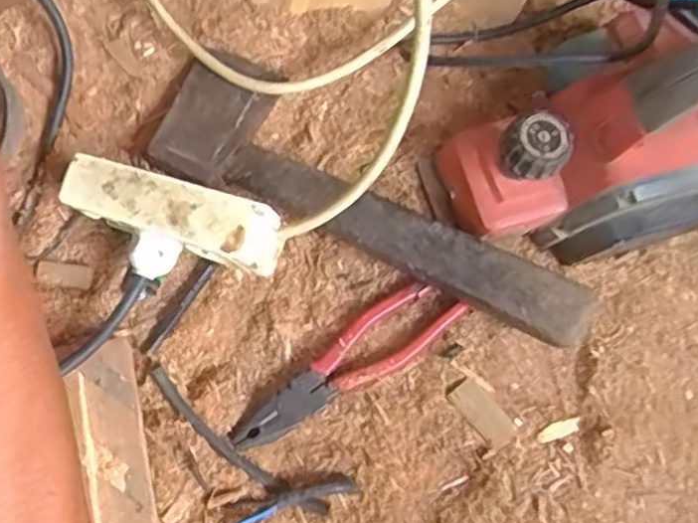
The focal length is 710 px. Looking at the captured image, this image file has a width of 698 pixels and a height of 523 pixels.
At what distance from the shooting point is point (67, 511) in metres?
0.239

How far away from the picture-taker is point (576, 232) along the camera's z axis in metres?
0.535

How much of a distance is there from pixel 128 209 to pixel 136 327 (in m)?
0.093

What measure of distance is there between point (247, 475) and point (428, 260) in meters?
0.198

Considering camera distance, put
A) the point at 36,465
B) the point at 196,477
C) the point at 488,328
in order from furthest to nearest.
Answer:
the point at 488,328 → the point at 196,477 → the point at 36,465

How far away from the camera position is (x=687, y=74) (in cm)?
46.6

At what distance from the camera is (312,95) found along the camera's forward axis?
0.572 m

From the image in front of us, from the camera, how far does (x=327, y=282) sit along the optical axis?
0.537 m

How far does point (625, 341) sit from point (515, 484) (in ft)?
0.452

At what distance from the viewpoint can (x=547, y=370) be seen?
0.543m

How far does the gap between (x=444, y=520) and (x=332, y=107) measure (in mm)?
321

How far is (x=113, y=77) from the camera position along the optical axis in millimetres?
561

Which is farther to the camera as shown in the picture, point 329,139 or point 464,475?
point 329,139

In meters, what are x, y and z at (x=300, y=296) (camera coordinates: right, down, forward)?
(-0.038, 0.027, 0.533)

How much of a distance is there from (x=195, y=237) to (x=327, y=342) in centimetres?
13.1

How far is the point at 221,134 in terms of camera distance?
0.526m

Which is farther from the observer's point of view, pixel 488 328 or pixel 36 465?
pixel 488 328

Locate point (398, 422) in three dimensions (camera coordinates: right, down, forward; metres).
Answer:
(0.033, 0.115, 0.509)

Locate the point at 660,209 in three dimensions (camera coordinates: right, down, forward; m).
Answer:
(0.207, -0.034, 0.517)

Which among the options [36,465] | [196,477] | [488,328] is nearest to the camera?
[36,465]

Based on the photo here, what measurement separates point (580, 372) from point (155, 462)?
0.315 meters

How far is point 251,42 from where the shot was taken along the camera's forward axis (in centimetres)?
56.8
